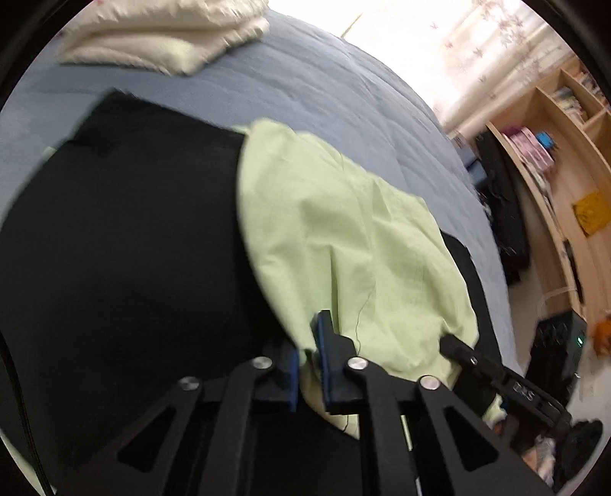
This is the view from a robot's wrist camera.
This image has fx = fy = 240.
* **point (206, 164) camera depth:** 140 mm.
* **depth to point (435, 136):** 619 mm.
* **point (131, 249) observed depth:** 97 mm.
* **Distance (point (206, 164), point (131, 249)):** 77 mm.
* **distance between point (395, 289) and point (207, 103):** 258 mm.
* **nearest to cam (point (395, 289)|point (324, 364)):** Point (324, 364).
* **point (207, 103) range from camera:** 192 mm.
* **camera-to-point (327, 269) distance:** 134 mm.
